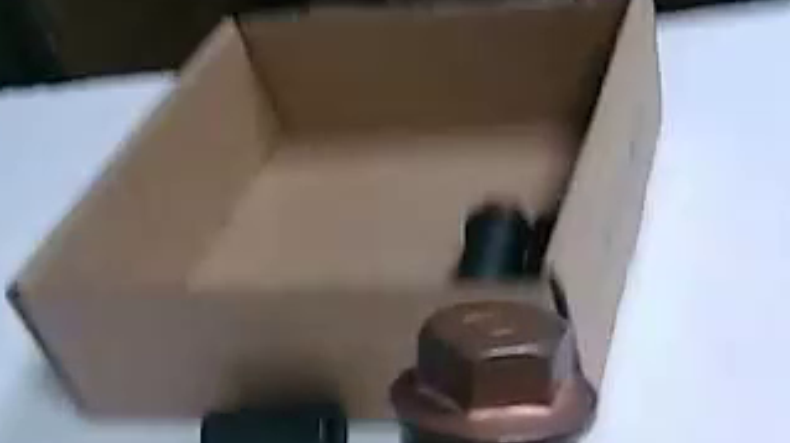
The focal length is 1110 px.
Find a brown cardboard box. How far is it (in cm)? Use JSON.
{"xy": [263, 251], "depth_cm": 38.4}
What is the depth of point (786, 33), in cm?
41.1
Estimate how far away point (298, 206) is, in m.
0.40
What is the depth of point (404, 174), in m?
0.41
